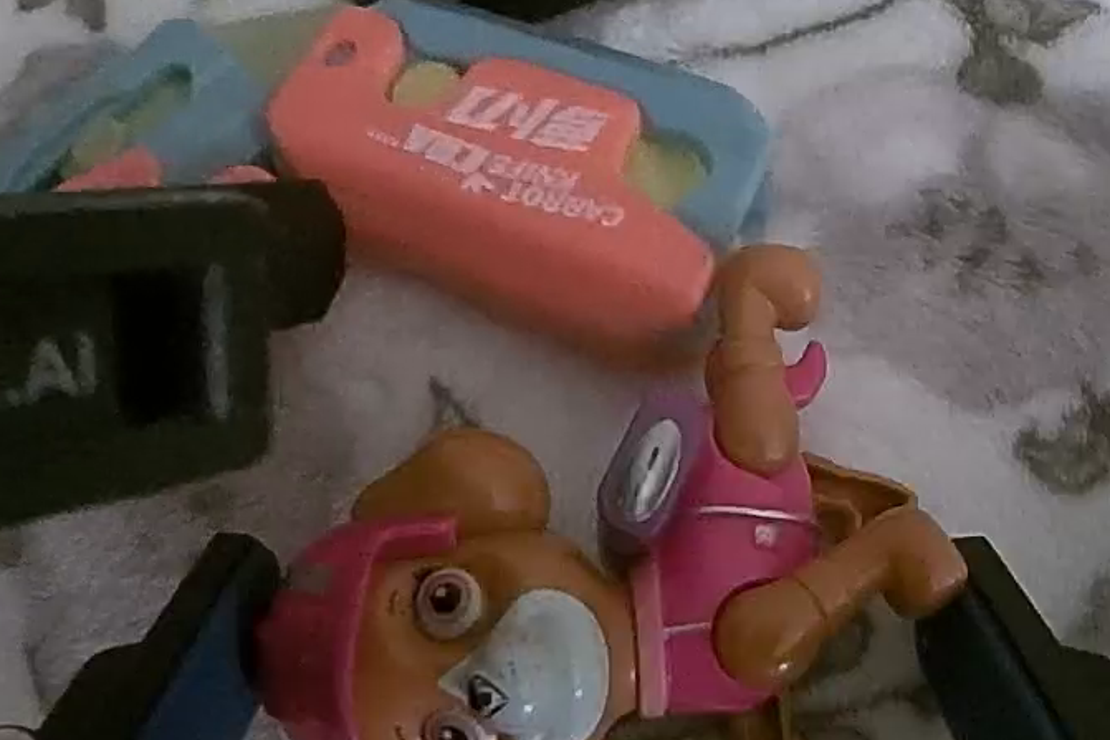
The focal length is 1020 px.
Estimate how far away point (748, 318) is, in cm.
12.0
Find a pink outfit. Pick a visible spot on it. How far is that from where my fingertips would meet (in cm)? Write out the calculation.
Where the fingertips would meet: at (597, 553), depth ≈ 12.9 cm
Pink outfit: at (703, 528), depth ≈ 10.8 cm
Ahead = object depth - fingertip depth = 10.8 - 12.9 = -2.1 cm
Right of the fingertips ≈ 1.1 cm
Down from the fingertips ≈ -0.9 cm
Total distance = sqrt(ahead^2 + right^2 + down^2) = sqrt((-2.1)^2 + 1.1^2 + (-0.9)^2) = 2.5 cm
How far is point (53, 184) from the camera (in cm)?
15.2
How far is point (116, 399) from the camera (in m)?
0.066
